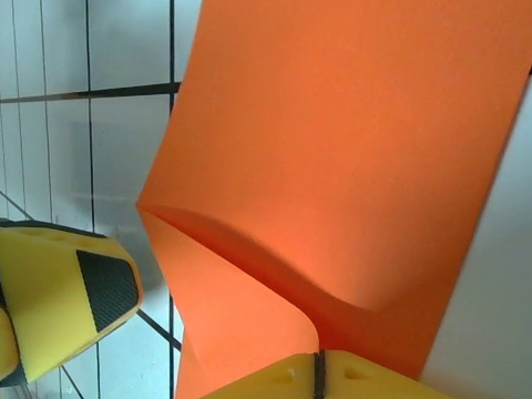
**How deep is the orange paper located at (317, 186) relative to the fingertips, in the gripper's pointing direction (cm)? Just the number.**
3.0

